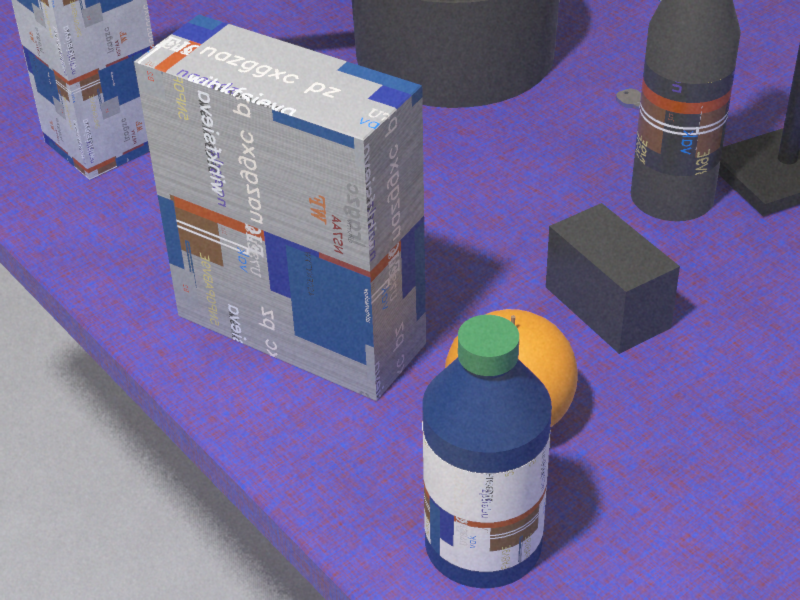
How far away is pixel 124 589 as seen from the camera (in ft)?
5.71

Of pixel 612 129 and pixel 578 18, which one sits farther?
pixel 578 18

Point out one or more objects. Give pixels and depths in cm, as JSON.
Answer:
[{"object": "bottle", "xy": [485, 459], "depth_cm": 69.3}, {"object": "box", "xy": [290, 199], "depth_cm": 79.9}]

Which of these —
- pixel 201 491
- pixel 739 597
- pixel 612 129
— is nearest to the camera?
pixel 739 597

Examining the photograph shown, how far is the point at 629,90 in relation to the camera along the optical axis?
1114 millimetres

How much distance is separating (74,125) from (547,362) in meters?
0.42

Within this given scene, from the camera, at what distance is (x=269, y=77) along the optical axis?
78.4 cm

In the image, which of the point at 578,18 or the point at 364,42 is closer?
the point at 364,42

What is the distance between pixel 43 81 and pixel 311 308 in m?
0.32

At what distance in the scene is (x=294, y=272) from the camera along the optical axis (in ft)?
2.75

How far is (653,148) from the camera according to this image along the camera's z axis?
3.164ft

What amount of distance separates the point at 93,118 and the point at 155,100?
0.738 ft

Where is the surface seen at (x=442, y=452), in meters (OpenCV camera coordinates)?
(0.021, 0.076, 0.703)

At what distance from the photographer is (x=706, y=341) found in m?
0.90

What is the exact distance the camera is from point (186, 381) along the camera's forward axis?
2.909 ft

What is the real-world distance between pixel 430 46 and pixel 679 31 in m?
0.23

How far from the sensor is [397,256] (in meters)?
0.82

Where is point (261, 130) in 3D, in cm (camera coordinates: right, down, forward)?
(-7.7, -9.4, 77.7)
